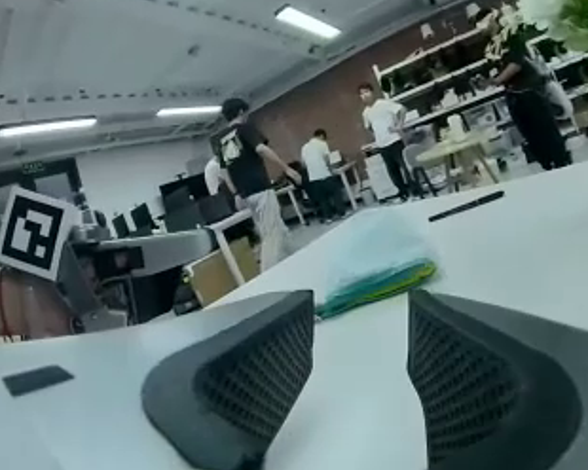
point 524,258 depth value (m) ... 0.249
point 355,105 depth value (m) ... 4.345
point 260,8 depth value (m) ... 2.636
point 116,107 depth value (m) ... 3.772
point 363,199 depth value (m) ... 4.768
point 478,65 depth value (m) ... 2.678
